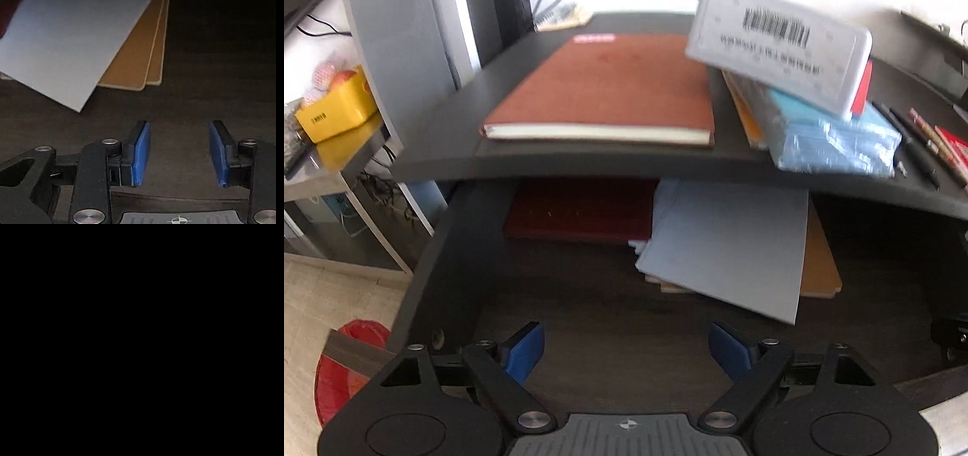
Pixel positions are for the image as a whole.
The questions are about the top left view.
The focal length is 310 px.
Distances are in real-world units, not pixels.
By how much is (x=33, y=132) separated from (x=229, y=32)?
0.741 feet

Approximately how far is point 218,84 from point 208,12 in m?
0.092

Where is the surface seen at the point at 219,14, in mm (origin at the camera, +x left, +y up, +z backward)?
(-89, 108, -317)

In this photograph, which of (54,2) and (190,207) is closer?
(190,207)

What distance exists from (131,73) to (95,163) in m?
0.213

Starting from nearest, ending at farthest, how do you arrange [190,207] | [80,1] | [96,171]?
[96,171] → [190,207] → [80,1]

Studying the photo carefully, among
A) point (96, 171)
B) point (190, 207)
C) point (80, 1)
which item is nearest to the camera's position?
point (96, 171)

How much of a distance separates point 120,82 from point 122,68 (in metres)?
0.015

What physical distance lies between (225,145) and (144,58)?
20.5 centimetres

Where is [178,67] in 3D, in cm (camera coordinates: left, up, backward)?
(-3.9, 4.4, -29.9)

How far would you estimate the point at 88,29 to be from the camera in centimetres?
32.5

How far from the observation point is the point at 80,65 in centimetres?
30.7

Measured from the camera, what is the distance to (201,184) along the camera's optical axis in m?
0.249

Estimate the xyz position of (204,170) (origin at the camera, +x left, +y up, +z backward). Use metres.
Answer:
(-0.055, -0.051, -0.253)

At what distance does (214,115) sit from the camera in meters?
0.272

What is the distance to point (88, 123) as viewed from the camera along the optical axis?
0.285 metres

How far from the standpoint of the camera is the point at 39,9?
349 mm

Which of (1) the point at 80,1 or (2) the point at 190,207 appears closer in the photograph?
(2) the point at 190,207

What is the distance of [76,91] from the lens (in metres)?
0.296

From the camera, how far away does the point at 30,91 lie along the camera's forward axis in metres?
0.309

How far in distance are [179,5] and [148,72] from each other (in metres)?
0.097

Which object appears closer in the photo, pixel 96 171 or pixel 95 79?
pixel 96 171

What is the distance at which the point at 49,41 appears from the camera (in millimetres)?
327
